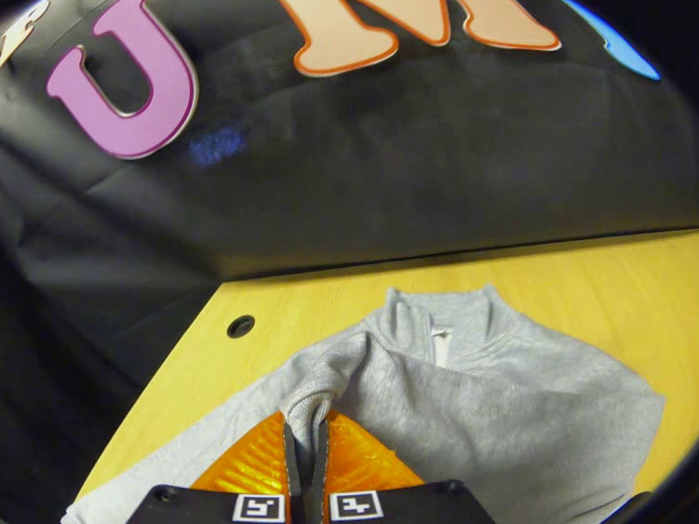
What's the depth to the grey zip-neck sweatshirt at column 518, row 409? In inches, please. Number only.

7.4

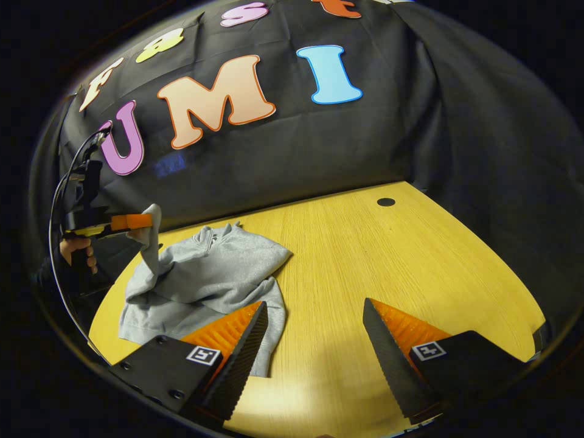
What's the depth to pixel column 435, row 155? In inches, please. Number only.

22.6

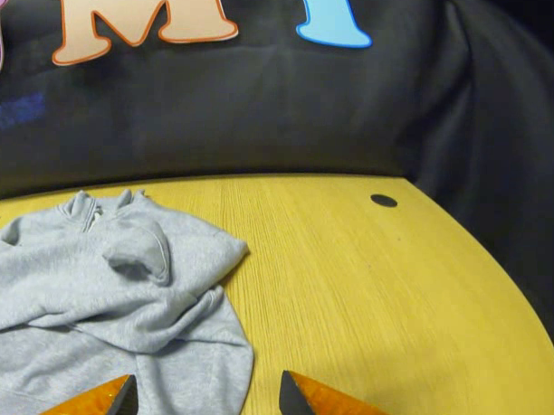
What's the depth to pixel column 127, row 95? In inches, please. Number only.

19.8

